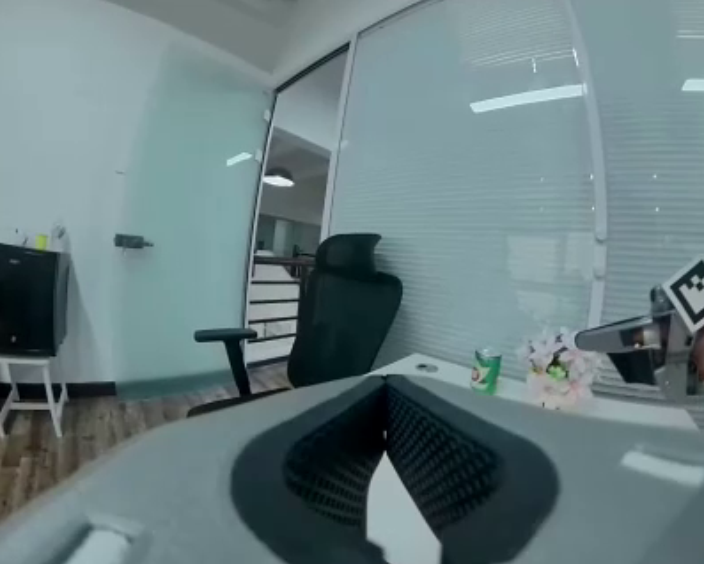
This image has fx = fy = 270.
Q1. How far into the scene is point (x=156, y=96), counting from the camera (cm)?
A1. 131.4cm

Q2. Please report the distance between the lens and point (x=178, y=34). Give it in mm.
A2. 1258mm

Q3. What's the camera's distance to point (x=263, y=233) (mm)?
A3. 2080mm

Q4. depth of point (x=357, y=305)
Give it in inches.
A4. 38.1in

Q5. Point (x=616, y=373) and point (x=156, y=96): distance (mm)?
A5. 2587mm

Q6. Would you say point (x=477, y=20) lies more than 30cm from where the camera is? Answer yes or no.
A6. yes

